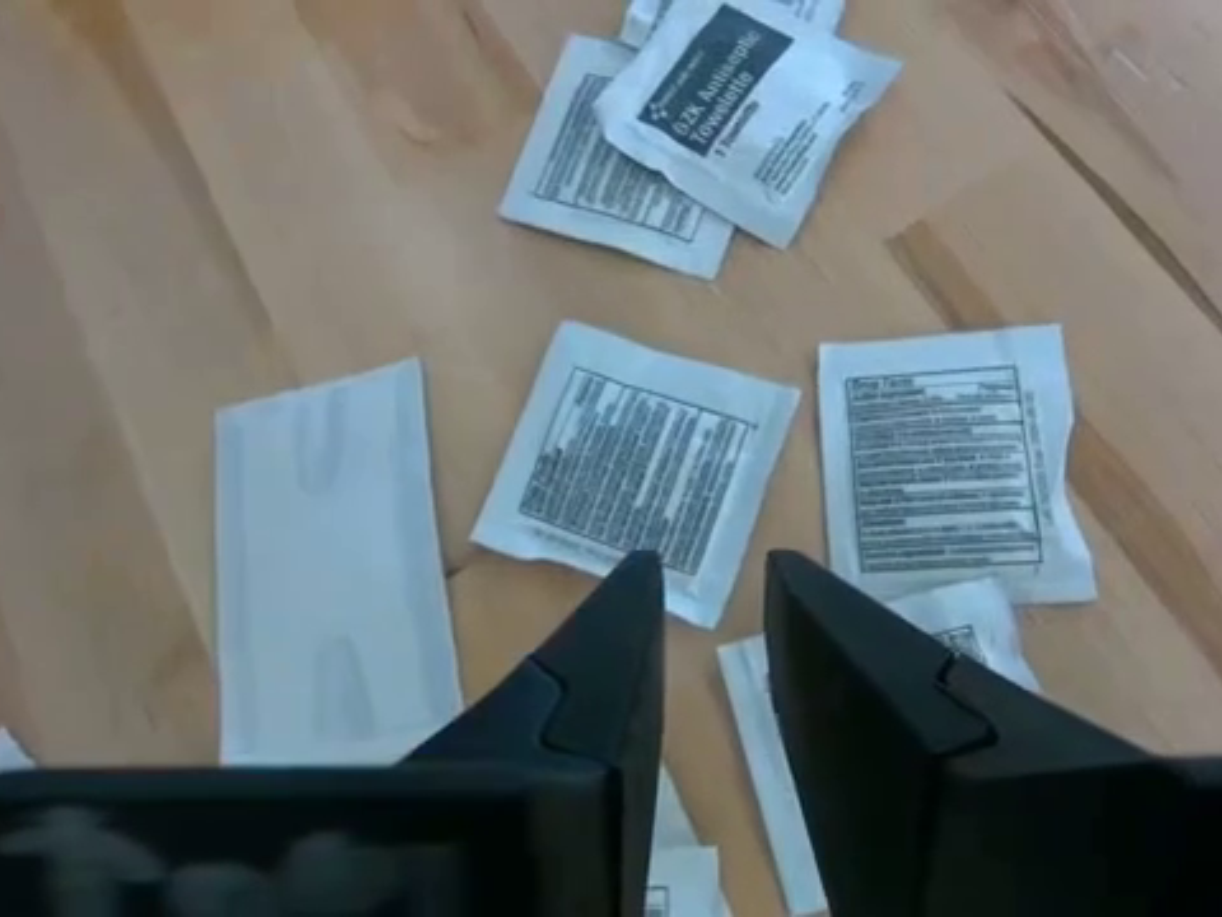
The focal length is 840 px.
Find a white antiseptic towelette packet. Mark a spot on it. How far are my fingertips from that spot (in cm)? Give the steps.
Where the fingertips would meet: pixel (734, 600), depth ≈ 10.9 cm
White antiseptic towelette packet: pixel (948, 411), depth ≈ 16.9 cm
Forward = object depth − fingertip depth = 16.9 − 10.9 = 6.0 cm
Right of the fingertips ≈ 4.9 cm
Down from the fingertips ≈ -2.8 cm
Distance = √(forward² + right² + down²) = √(6.0² + 4.9² + (-2.8)²) = 8.2 cm
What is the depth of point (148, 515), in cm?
19.6
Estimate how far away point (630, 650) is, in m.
0.077
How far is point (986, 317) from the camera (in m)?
0.174
